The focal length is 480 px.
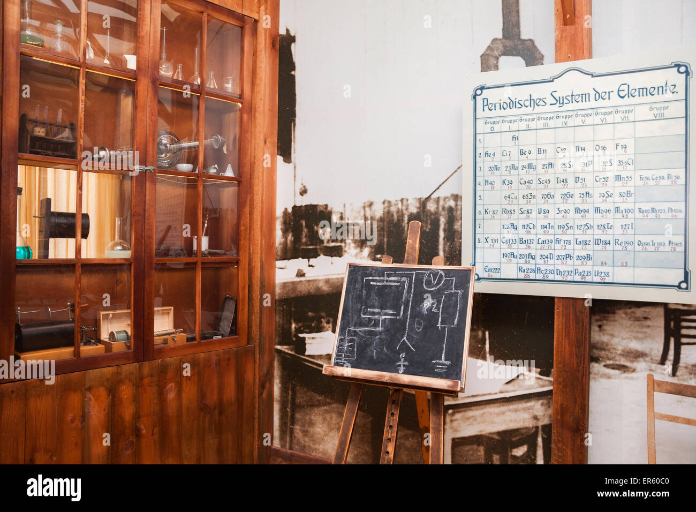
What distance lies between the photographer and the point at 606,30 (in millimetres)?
2090

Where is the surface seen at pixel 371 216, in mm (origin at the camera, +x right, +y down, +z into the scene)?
(134, -222, 2709)

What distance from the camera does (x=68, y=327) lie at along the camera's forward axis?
2.17 meters

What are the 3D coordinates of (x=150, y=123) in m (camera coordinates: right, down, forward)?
(-0.99, -0.66, 2.42)

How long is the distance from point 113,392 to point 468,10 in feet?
8.33

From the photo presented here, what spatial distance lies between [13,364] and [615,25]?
9.61 ft

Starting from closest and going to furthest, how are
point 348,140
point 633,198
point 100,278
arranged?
1. point 633,198
2. point 100,278
3. point 348,140

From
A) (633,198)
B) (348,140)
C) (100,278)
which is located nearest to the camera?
(633,198)

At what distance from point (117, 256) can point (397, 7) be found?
1.98 meters

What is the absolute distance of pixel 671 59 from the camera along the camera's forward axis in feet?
6.13

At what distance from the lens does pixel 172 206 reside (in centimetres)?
256

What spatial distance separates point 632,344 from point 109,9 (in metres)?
2.84

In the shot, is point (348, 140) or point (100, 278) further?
point (348, 140)

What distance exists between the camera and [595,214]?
2.01m

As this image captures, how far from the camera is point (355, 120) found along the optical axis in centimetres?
278

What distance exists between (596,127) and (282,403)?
7.40ft

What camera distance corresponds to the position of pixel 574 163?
2.05 meters

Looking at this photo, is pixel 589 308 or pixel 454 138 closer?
pixel 589 308

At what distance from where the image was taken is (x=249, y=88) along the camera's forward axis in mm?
2871

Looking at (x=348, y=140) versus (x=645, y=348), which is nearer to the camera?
(x=645, y=348)

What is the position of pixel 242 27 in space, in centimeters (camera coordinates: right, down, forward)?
(-62, -135, 284)

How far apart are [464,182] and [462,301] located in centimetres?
60

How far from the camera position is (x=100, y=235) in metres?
2.30
